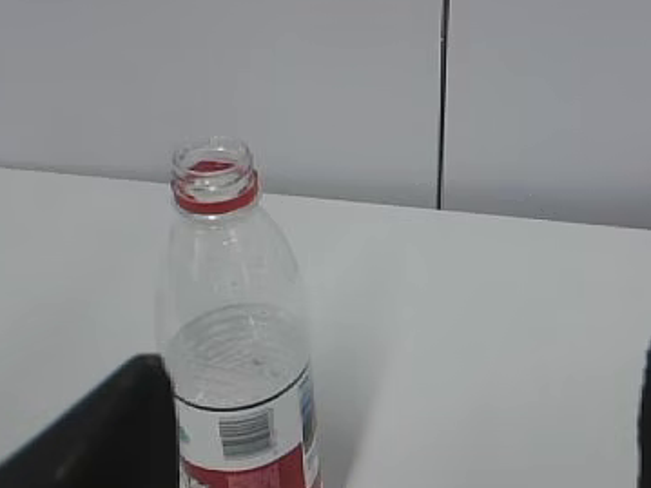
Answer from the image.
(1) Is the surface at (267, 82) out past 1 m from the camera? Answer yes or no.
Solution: No.
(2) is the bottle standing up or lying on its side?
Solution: The bottle is standing upright.
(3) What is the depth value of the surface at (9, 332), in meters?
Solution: About 0.607 m from the camera.
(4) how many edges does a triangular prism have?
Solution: A triangular prism has nine edges.
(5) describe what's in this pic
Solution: A clear plastic bottle with a red and white label stands on a white surface in front of a pale grey panelled background, with dark gripper parts at the edges.
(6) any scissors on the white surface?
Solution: No, none in view.
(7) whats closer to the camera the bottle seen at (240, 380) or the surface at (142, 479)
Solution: The surface at (142, 479) sits closer.
